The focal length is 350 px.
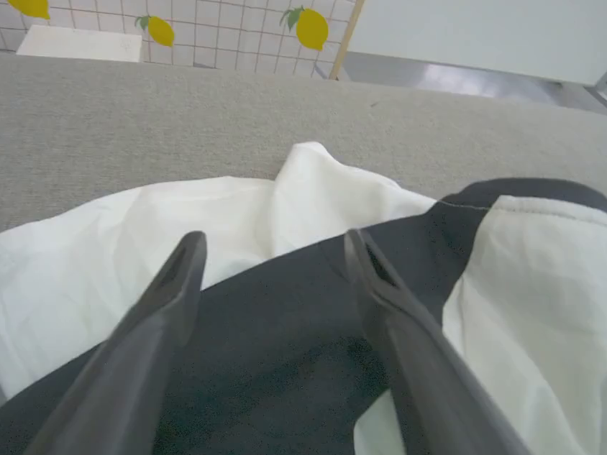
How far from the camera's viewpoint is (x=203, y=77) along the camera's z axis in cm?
30.3

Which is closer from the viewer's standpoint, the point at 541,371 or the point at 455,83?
the point at 541,371

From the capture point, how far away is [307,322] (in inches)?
5.86

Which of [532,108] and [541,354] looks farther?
[532,108]

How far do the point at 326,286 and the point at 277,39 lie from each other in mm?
747

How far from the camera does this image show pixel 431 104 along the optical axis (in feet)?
1.26

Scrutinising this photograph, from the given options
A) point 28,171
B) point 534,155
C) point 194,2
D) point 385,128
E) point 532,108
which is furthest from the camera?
point 194,2

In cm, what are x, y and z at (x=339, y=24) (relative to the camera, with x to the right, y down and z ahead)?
(7.8, -44.2, 76.5)

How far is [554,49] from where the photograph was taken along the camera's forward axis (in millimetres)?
1178

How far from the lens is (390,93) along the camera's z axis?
0.37 m

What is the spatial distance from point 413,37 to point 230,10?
578 millimetres

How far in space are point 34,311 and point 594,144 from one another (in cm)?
56.4

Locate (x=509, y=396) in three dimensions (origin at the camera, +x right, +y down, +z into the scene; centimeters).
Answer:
(8.0, 6.6, 14.8)

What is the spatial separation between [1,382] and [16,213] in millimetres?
89

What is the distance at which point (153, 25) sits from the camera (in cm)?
67.3

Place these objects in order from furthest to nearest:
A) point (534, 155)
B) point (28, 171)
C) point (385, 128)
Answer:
1. point (534, 155)
2. point (385, 128)
3. point (28, 171)

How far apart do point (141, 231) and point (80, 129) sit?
0.359ft

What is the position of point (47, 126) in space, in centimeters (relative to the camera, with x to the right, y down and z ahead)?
(-17.1, -6.8, 21.5)

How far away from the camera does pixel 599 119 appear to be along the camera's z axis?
50.5 centimetres

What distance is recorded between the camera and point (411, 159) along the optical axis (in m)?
0.31

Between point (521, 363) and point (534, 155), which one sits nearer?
point (521, 363)

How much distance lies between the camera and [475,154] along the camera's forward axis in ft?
1.12

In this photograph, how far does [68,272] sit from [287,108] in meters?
0.21
